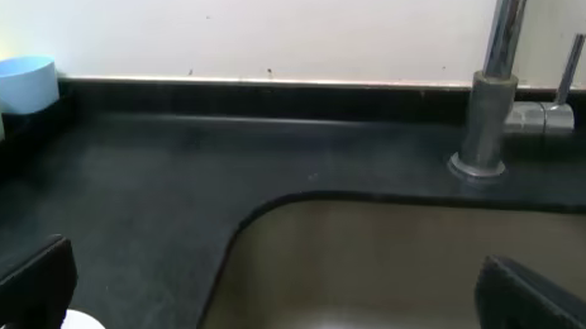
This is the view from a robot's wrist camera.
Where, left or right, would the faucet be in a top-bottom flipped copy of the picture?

Right

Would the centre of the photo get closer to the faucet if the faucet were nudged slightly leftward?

Yes

